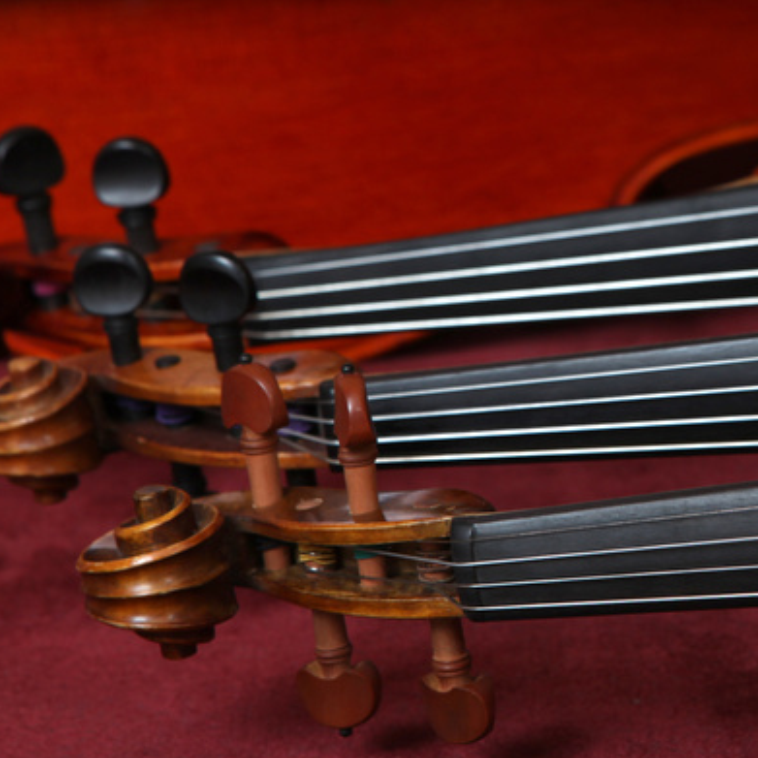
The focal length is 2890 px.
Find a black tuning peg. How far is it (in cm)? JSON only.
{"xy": [30, 181], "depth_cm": 81.8}
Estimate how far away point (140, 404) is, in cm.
75.4
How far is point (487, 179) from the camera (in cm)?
100.4
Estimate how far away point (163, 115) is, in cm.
100.5
